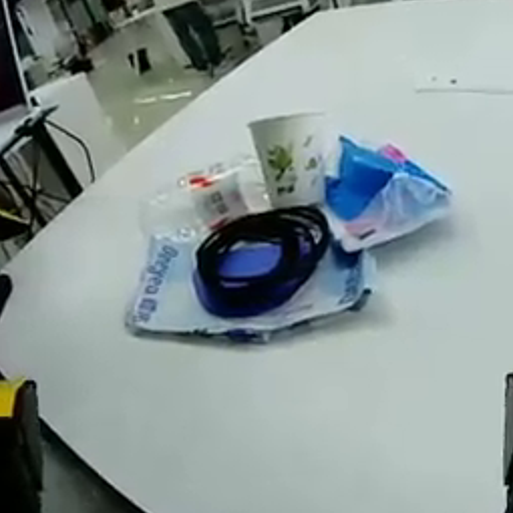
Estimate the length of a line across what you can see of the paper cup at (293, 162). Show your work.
Actual size ≈ 8.0 cm
Endpoints: (291, 113), (296, 206)
Size in the image = √((296 − 291)² + (206 − 113)²) = 93 px
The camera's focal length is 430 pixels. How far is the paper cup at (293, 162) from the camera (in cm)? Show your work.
Distance = focal length × actual size ÷ size in the image = 430 × 8.0 ÷ 93 = 37.0 cm
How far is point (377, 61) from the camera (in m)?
0.681
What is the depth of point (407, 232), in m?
0.315
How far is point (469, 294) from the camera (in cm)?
26.7
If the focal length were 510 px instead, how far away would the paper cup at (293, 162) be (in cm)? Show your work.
Distance = focal length × actual size ÷ size in the image = 510 × 8.0 ÷ 93 = 43.9 cm
